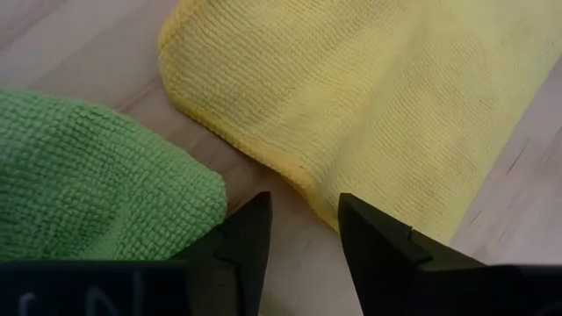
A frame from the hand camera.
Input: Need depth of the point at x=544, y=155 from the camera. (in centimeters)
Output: Depth: 15.9 cm.
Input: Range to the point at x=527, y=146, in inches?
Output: 6.1 in.
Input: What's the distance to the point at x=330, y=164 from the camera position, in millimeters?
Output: Estimated at 106 mm.
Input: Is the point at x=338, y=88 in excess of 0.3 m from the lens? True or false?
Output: False
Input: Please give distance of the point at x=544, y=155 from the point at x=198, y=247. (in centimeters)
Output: Somewhere around 19.4 cm.
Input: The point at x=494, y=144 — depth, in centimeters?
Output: The camera is 14.2 cm from the point at x=494, y=144.
